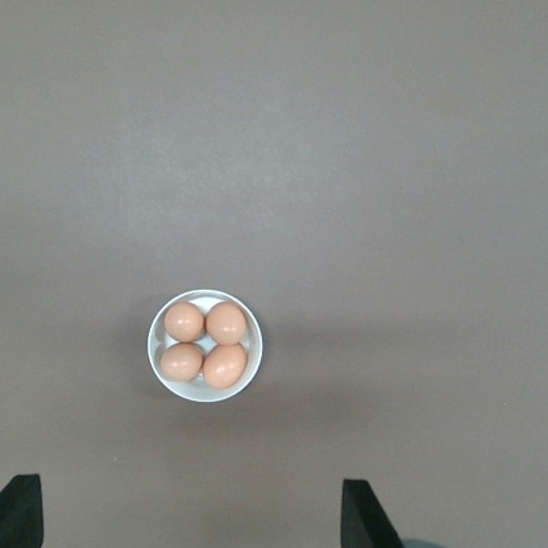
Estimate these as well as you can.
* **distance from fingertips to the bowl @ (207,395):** 38 cm
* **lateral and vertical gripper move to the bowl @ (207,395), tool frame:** left by 1 cm; down by 8 cm
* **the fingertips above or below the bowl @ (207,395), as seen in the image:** below
